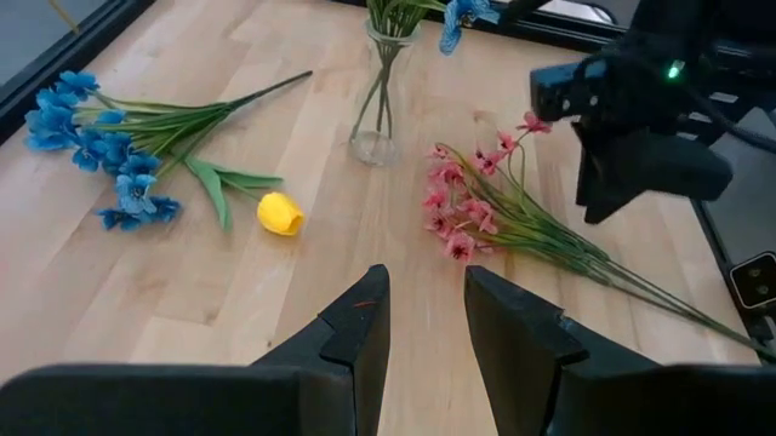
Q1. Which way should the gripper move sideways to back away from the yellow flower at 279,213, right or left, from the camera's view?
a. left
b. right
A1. b.

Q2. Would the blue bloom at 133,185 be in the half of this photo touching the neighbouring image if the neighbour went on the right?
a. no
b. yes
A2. a.

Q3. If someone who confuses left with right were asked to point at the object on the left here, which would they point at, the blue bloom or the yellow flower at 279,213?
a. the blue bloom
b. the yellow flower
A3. b.

